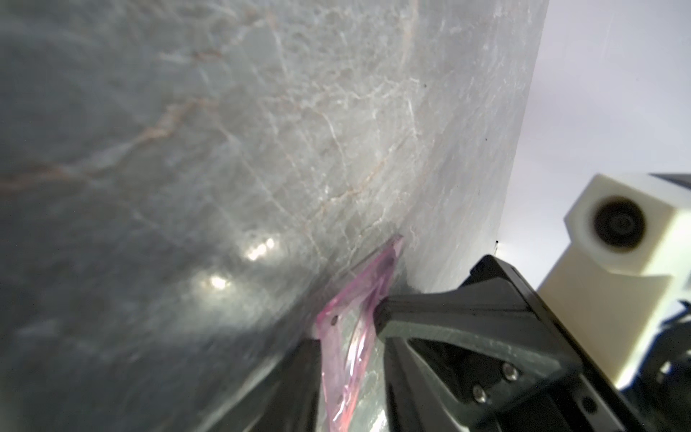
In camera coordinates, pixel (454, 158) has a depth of 0.175 metres.
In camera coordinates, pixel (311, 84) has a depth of 0.069 metres.
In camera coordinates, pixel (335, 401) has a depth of 0.120 metres.
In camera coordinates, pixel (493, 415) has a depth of 0.110 metres.
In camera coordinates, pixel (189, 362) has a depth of 0.061 metres.
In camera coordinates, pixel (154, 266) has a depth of 0.050 metres.
